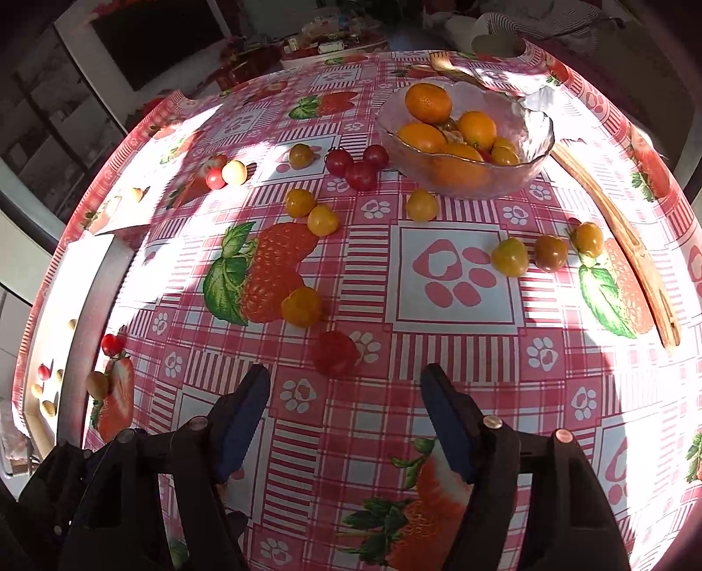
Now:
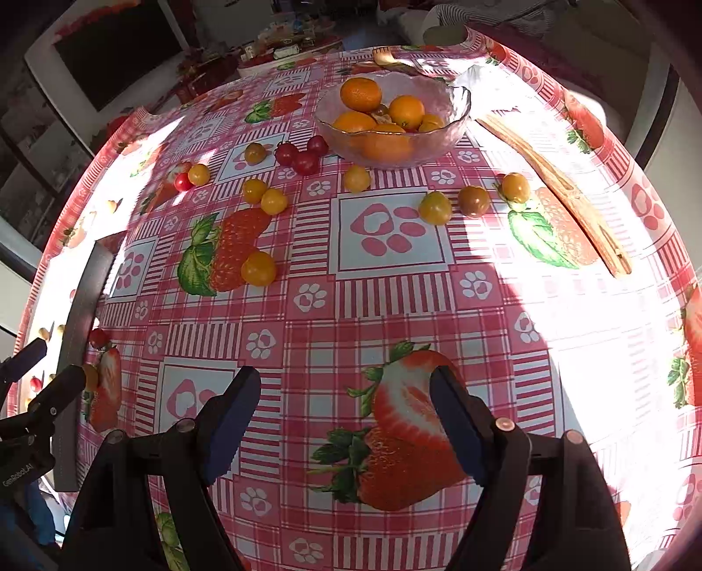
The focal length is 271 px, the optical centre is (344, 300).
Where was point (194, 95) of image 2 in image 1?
[234, 83]
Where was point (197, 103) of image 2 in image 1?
[237, 92]
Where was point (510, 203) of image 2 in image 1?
[582, 256]
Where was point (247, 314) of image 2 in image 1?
[283, 356]
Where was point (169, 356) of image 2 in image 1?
[188, 385]
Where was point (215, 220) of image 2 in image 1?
[251, 230]
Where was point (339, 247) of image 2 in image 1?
[399, 290]
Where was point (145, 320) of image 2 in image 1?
[163, 336]
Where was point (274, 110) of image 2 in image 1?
[323, 107]
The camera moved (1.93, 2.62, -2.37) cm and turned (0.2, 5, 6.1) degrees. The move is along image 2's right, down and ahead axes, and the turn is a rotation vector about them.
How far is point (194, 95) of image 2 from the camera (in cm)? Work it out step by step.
Same point in image 1: (234, 83)
Lens distortion: too large to triangulate
Estimated depth: about 198.4 cm
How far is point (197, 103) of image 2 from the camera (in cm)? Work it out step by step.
Same point in image 1: (237, 92)
Lens distortion: too large to triangulate
Estimated depth: about 40.6 cm
